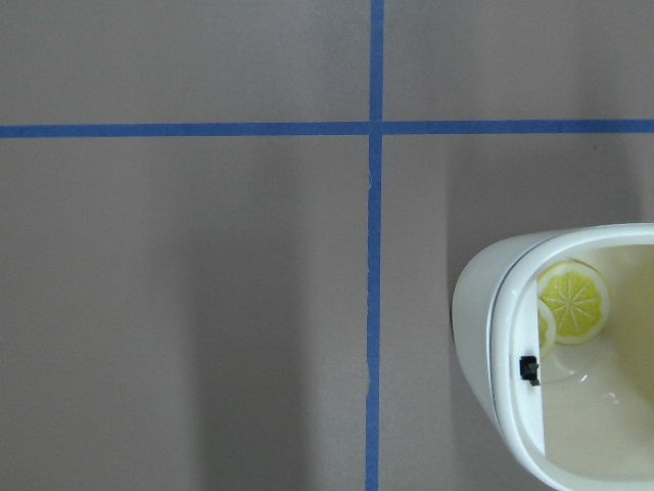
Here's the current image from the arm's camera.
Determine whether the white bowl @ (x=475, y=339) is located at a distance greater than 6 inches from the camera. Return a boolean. True
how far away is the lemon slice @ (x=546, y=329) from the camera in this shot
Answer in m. 0.349 meters
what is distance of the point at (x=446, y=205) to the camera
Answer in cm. 36.0 centimeters
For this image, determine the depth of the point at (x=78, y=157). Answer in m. 0.377 meters
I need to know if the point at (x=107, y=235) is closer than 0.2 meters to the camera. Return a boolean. False
